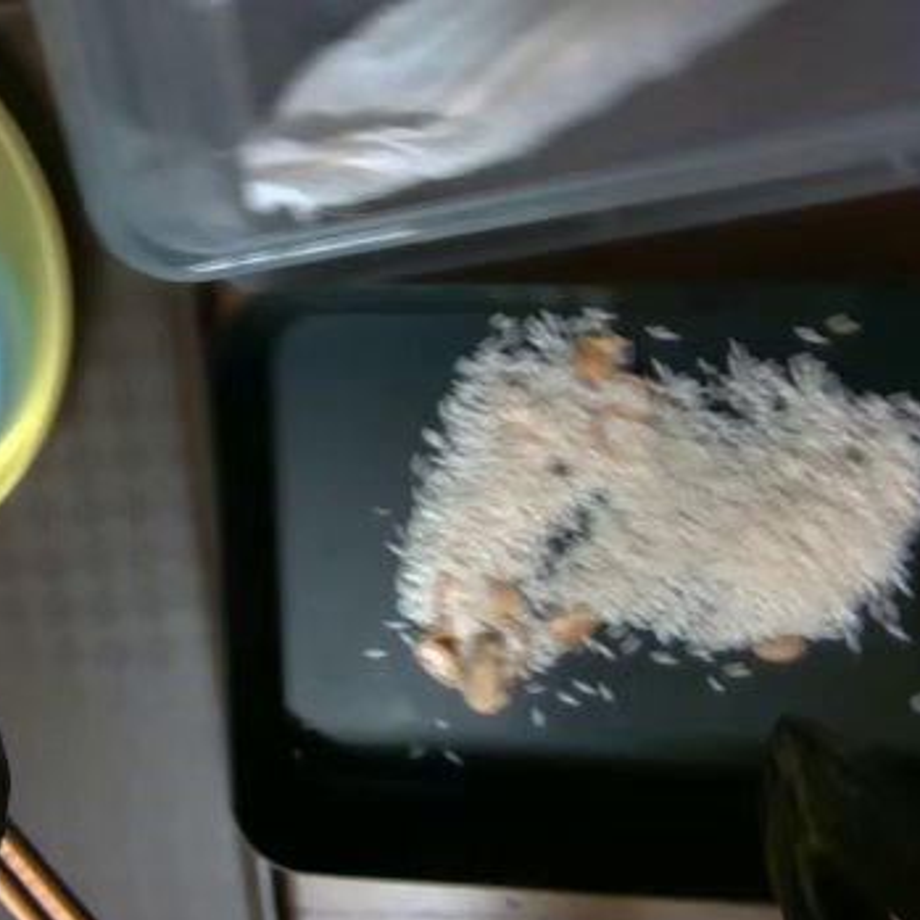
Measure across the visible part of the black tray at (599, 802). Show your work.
Actual size ≈ 18.9 cm
Opposite edges: (717, 291), (722, 895)
Apparent size = sqrt((722 - 717)^2 + (895 - 291)^2) = 604 px
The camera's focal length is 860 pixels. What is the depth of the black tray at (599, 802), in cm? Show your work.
Depth = focal length * actual size / apparent size = 860 * 18.9 / 604 = 26.9 cm
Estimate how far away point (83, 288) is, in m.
0.283
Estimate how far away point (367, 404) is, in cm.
27.9
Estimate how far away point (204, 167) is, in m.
0.259
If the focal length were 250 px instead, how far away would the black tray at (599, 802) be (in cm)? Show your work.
Depth = focal length * actual size / apparent size = 250 * 18.9 / 604 = 7.8 cm
